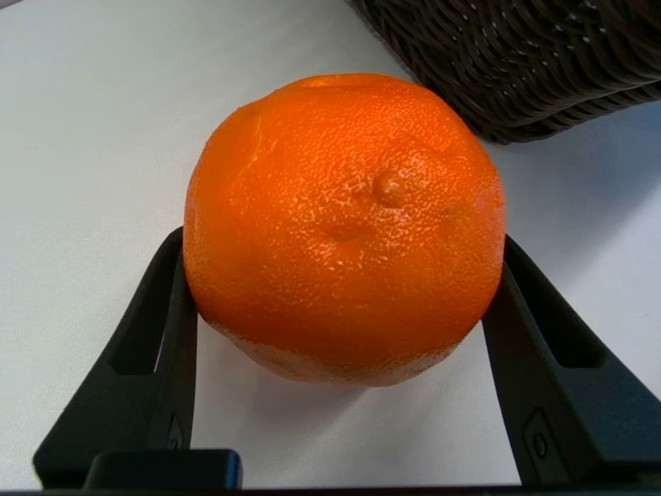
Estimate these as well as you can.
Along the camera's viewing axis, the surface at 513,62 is 0.14 m out.
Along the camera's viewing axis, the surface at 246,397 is 0.14 m out.
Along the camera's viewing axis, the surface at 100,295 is 0.14 m out.
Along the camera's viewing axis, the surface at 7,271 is 0.13 m out.
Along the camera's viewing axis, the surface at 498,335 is 0.10 m out.
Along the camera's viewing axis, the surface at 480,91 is 0.16 m out.
